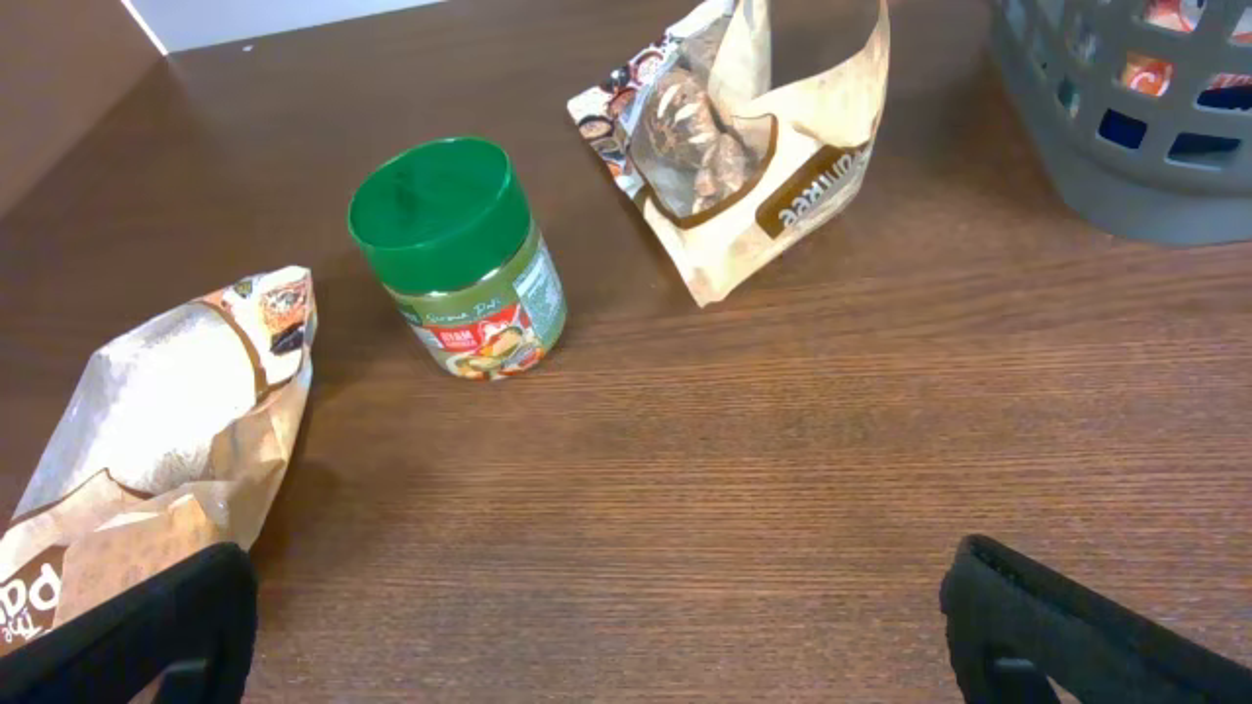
> What's the overall length of the green-lidded jar? (Unit: mm)
100 millimetres
> What width must the gripper clear to close on the green-lidded jar? (Unit: mm)
60 millimetres
> What's the depth of the pale snack bag at pixel 736,157 in this frame? (Unit: mm)
295 millimetres
